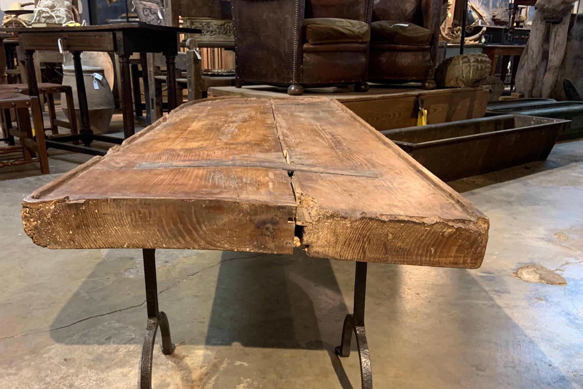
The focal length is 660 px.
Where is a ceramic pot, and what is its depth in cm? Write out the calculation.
Pixel: (93, 98)
Edges: (72, 66), (107, 131)
Apparent span = √((107 − 72)² + (131 − 66)²) = 74 px
Physical span ≈ 39.8 cm
Distance = focal length × physical span / apparent span = 660 × 39.8 / 74 = 355.0 cm
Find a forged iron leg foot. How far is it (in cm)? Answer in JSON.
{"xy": [150, 339], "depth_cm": 131.6}
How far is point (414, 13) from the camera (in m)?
3.16
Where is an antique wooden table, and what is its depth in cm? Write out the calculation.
Pixel: (260, 202)
Edges: (26, 199), (486, 218)
Apparent span = √((486 − 26)² + (218 − 199)²) = 460 px
Physical span ≈ 76.0 cm
Distance = focal length × physical span / apparent span = 660 × 76.0 / 460 = 109.0 cm
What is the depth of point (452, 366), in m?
1.41
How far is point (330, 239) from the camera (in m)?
1.03
